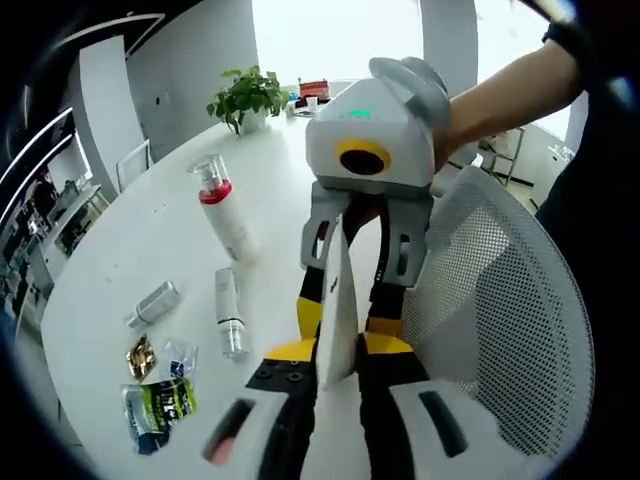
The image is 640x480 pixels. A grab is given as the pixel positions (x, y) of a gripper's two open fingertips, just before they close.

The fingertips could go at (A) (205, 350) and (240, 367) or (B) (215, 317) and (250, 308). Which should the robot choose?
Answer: B

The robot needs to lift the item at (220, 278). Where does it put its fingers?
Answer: [[207, 316], [262, 316]]

